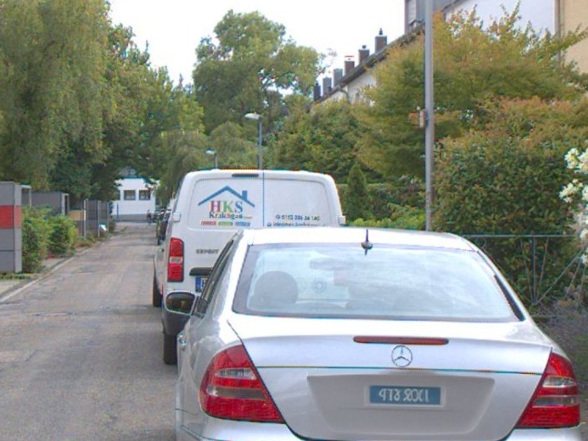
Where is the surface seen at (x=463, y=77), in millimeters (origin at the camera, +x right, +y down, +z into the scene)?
(2326, -1876, 18929)

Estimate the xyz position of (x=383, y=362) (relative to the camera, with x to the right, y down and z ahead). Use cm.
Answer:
(35, 54, 546)

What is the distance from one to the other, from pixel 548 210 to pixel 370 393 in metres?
10.2

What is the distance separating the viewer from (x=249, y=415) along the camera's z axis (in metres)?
5.45

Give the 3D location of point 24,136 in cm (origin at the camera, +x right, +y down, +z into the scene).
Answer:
(-997, -295, 5011)

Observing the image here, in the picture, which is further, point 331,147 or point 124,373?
point 331,147

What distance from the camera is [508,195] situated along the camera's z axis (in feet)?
49.9

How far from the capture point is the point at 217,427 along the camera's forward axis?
17.9 ft

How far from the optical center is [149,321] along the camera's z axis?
19.5 m

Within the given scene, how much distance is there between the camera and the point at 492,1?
1380 inches

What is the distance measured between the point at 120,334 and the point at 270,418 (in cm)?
1229

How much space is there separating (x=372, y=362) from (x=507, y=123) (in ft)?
43.1

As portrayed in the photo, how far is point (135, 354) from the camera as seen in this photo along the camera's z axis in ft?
49.3

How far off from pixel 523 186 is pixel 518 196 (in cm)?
14

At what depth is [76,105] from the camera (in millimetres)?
49413

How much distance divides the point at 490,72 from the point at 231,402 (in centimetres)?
1398

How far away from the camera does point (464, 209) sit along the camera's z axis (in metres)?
15.2

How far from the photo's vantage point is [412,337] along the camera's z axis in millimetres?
5510

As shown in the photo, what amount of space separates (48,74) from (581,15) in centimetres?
2871
